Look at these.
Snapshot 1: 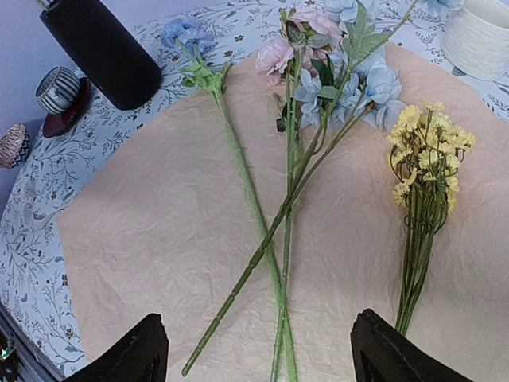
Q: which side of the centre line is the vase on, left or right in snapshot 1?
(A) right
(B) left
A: B
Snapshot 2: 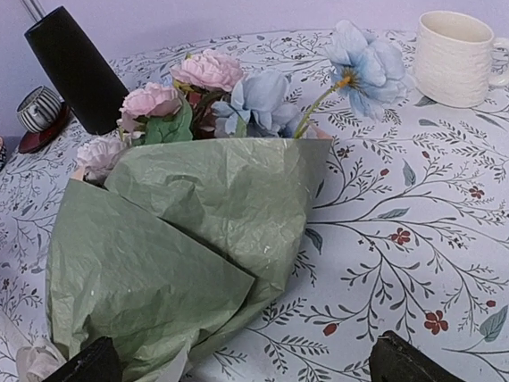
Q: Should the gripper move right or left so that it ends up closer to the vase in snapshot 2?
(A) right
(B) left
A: B
